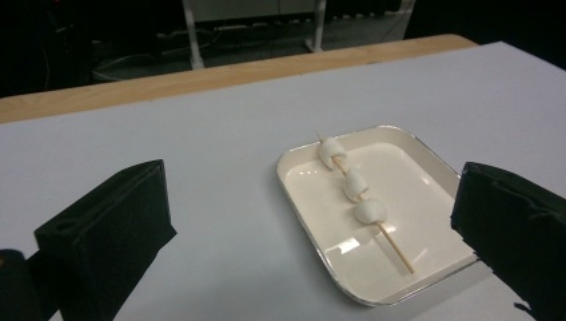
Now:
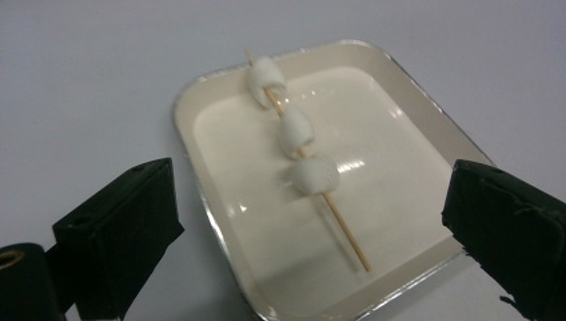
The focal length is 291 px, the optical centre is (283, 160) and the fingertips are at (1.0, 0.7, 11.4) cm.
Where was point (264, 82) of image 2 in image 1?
[333, 152]
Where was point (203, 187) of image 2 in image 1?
[301, 216]
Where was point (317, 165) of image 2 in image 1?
[372, 204]
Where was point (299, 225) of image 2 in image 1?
[361, 244]
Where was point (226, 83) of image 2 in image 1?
[305, 153]
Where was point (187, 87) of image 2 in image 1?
[282, 155]
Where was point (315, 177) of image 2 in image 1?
[372, 211]
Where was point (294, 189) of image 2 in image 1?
[356, 221]
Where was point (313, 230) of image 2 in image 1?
[371, 248]
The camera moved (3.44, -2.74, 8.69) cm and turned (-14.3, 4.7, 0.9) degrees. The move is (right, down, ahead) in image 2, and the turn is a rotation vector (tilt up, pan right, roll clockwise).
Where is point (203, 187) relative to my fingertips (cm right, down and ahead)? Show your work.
Same point in image 1: (301, 216)
Lens distortion: small
Without the rotation = (301, 216) rotated by (14.3, -4.7, -0.9) degrees = (277, 143)
Parallax in x = 277 − 203 = 74 px
Pixels from centre = 277 − 283 = -6 px
Depth = (focal length × move right − pixels from centre × move ahead) / parallax = (291 × 3.44 − (-6) × 8.69) / 74 = (1001.04 − (-52.14)) / 74 = 1053.18 / 74 = 14.2 cm
Right of the camera = (x − centre x) × depth / focal length = (203 − 283) × 14.2 / 291 = -3.9 cm
Down from the camera = (y − centre y) × depth / focal length = (187 − 160) × 14.2 / 291 = 1.3 cm
From the fingertips = (right, down, depth) − fingertips = (-3.9, 1.3, 14.2) − (1.0, 0.7, 11.4) = (-4.9, 0.6, 2.8) cm
Between the fingers? no
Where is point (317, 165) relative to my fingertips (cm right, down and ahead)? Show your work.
Same point in image 1: (372, 204)
Lens distortion: small
Without the rotation = (372, 204) rotated by (14.3, -4.7, -0.9) degrees = (346, 130)
Parallax in y = 130 − 165 = -35 px
Pixels from centre = 130 − 160 = -30 px
Depth = (focal length × move down − pixels from centre × move ahead) / parallax = (291 × (-2.74) − (-30) × 8.69) / (-35) = (-797.34 − (-260.7)) / (-35) = -536.64 / (-35) = 15.3 cm
Right of the camera = (x − centre x) × depth / focal length = (317 − 283) × 15.3 / 291 = 1.8 cm
Down from the camera = (y − centre y) × depth / focal length = (165 − 160) × 15.3 / 291 = 0.3 cm
From the fingertips = (right, down, depth) − fingertips = (1.8, 0.3, 15.3) − (1.0, 0.7, 11.4) = (0.8, -0.4, 3.9) cm
Between the fingers? no
